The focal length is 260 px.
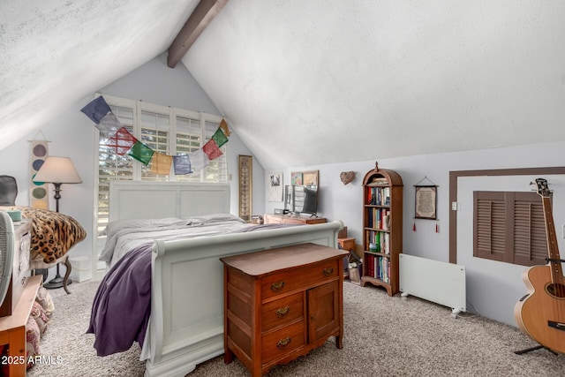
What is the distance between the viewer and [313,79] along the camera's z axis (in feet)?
10.1

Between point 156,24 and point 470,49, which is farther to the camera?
point 156,24

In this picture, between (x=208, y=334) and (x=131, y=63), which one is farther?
(x=131, y=63)

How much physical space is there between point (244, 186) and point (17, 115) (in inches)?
137

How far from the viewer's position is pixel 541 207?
7.43ft

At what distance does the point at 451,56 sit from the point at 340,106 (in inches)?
48.6

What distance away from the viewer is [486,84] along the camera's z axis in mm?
2176

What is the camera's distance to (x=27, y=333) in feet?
5.90

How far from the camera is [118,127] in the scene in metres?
3.95

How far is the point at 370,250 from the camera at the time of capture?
3352 mm

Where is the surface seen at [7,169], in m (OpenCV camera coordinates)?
(-3.47, -0.23, 3.32)

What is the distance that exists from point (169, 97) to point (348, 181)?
3.32 metres

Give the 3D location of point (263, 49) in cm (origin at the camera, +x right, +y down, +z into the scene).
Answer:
(-23, -168, 317)

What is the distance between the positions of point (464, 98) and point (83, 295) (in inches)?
178

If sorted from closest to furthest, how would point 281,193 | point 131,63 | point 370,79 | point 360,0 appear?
point 360,0 → point 370,79 → point 131,63 → point 281,193

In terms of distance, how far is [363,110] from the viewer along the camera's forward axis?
3.05 meters

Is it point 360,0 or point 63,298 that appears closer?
point 360,0

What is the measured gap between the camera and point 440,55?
2.18 metres

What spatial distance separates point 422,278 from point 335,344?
140cm

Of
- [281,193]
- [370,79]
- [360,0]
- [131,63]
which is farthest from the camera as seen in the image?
[281,193]

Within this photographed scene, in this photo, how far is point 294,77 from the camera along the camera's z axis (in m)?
3.22

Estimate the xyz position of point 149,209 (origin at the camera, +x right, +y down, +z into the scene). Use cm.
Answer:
(-193, 31, 381)

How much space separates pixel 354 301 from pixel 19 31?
3287 millimetres
